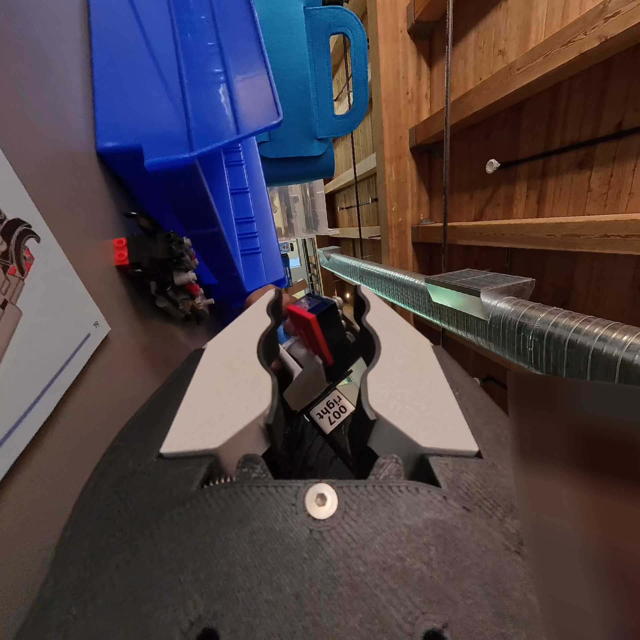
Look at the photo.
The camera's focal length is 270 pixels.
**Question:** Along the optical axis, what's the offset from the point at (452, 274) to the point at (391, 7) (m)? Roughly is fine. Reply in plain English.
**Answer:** By about 0.6 m.

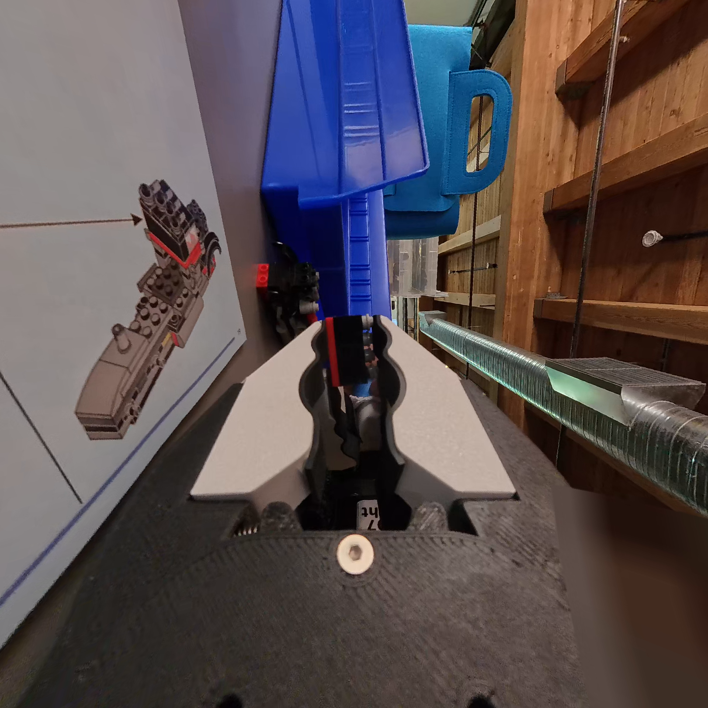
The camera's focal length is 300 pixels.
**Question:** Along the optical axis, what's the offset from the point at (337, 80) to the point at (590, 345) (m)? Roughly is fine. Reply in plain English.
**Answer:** By about 3.0 m.

